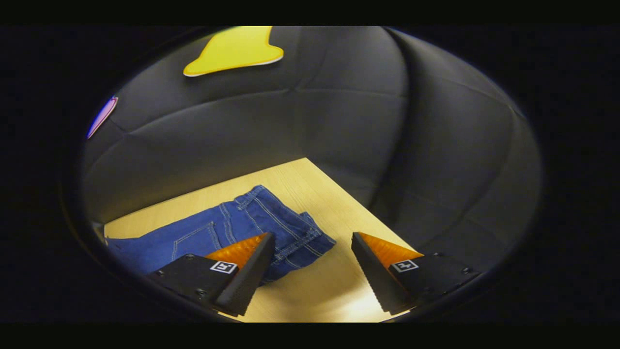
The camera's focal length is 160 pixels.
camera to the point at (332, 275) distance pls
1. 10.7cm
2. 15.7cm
2
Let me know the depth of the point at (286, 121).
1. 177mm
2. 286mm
2
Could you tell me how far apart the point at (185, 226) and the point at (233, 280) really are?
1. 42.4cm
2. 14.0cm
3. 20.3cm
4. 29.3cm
3
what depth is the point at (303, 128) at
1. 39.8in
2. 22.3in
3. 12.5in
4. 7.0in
3
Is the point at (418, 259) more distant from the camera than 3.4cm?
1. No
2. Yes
2
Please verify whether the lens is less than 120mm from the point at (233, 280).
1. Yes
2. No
1
